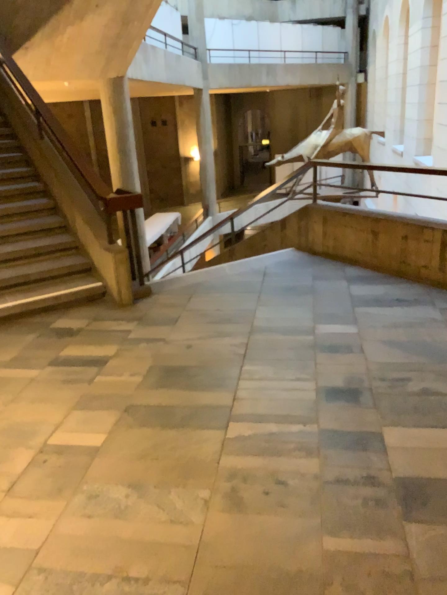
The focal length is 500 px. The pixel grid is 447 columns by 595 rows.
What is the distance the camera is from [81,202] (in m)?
4.68

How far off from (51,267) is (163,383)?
7.03 ft

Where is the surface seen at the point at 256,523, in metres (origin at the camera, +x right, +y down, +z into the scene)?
(0.13, 0.90, 1.95)

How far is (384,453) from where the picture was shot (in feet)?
7.48

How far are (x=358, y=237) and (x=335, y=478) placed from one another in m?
3.16

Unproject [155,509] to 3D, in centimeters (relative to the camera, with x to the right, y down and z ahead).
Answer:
(-27, 90, 206)

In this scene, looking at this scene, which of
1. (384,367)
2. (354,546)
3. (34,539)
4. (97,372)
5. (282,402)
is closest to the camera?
(354,546)

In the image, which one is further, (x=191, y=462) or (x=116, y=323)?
(x=116, y=323)

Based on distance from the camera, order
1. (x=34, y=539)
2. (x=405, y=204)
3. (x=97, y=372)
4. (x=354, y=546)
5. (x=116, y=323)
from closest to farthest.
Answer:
(x=354, y=546)
(x=34, y=539)
(x=97, y=372)
(x=116, y=323)
(x=405, y=204)

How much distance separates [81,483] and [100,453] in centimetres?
21

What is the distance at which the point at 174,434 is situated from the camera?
99.5 inches

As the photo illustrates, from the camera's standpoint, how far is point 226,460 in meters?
2.31

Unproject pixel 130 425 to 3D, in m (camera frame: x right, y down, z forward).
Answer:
(-0.48, 0.71, 2.63)

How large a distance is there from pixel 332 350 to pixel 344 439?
0.94m

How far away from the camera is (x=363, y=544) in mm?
1821

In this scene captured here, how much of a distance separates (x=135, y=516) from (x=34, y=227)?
142 inches

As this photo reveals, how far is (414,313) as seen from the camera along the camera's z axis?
12.2ft

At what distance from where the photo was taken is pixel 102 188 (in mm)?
4391

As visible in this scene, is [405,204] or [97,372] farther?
[405,204]

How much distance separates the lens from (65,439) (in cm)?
254

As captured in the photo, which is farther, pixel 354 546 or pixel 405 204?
pixel 405 204

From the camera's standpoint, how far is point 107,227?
4.49 meters

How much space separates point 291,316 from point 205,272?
4.55 ft
